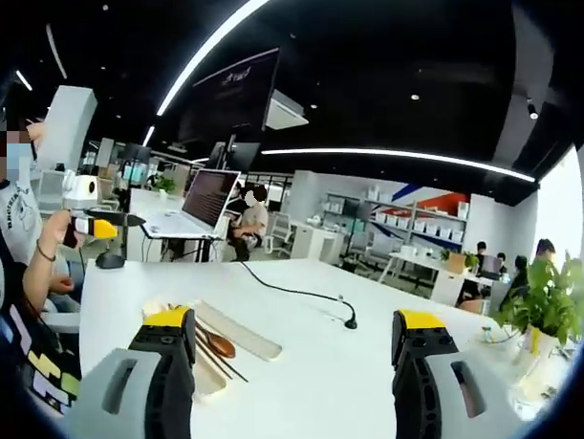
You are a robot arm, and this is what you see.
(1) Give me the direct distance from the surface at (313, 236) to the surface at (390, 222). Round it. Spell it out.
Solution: Two hundred forty-one centimetres
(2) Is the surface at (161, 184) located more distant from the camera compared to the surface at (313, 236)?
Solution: No
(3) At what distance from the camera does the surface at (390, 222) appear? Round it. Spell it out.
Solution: Four hundred sixty-seven centimetres
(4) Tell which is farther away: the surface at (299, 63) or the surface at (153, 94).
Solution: The surface at (153, 94)
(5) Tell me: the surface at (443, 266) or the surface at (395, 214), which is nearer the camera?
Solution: The surface at (443, 266)
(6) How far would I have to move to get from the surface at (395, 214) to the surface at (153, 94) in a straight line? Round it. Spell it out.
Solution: Six hundred sixteen centimetres
